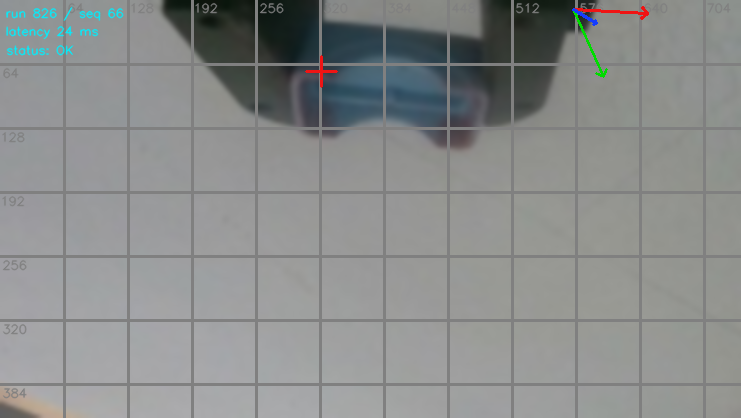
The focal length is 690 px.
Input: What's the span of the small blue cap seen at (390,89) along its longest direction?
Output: 2.3 cm
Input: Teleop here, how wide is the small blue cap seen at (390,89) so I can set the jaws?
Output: 1.1 cm
